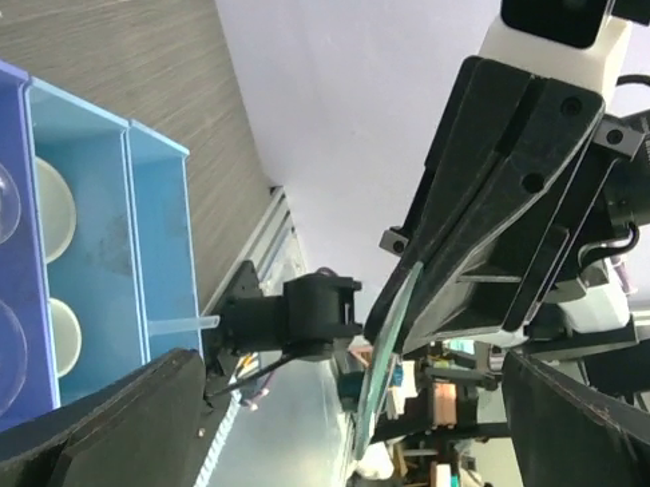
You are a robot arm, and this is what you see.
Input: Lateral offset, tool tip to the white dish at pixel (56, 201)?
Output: Estimate: 17.9 cm to the left.
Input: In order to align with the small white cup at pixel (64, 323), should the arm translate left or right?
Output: It's left for the small white cup at pixel (64, 323).
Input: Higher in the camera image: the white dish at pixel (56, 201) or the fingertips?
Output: The white dish at pixel (56, 201) is higher in the camera image.
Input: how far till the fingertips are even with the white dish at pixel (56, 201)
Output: Something like 16.2 cm.
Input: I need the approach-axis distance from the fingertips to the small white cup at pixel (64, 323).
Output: That'd be 10.0 cm.
